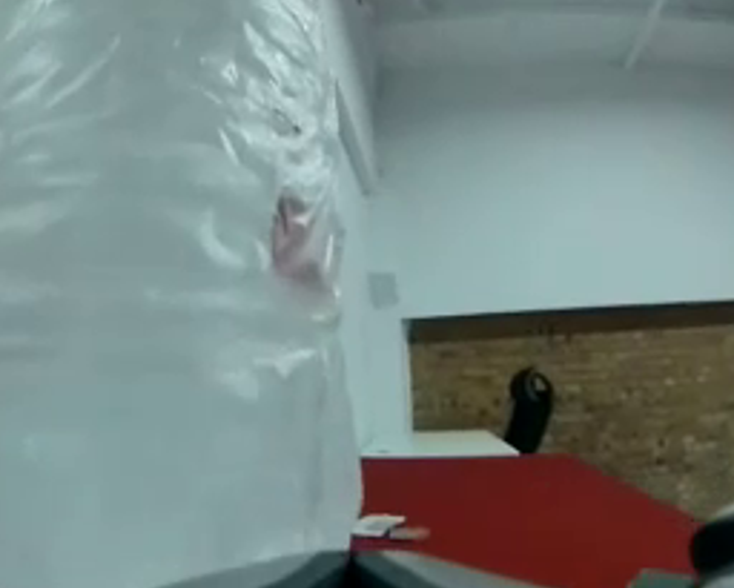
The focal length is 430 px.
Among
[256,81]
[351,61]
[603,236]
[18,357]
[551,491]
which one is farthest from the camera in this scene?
[603,236]

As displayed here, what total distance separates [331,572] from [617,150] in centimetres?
278.1

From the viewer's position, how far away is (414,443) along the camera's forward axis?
5.866ft

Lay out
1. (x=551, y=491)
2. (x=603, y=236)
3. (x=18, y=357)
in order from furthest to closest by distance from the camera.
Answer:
(x=603, y=236), (x=551, y=491), (x=18, y=357)

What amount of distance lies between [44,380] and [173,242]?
0.073m

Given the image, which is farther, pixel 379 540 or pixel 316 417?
pixel 379 540

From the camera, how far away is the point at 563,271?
2.180 meters

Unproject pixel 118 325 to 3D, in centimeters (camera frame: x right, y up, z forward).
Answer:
(-9.1, -1.0, 14.4)

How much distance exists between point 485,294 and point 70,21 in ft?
7.166

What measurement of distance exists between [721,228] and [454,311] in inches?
64.90

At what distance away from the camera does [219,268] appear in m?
0.169

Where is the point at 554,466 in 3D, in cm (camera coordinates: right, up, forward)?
(54.1, -48.0, 112.8)

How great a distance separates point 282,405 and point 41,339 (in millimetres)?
105

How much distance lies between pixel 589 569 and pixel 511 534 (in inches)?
6.51

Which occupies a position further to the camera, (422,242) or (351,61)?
(422,242)

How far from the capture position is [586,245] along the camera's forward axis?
2194 millimetres

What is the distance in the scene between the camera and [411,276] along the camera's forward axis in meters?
2.265

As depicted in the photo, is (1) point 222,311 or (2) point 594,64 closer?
(1) point 222,311

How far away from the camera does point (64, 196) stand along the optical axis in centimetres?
14.4

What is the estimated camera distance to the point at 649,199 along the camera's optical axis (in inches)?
86.80

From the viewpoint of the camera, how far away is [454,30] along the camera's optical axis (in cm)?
229.7

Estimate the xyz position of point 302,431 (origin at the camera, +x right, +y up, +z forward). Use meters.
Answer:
(-0.031, -0.067, 0.200)

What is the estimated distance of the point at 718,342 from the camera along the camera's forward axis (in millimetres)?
2179
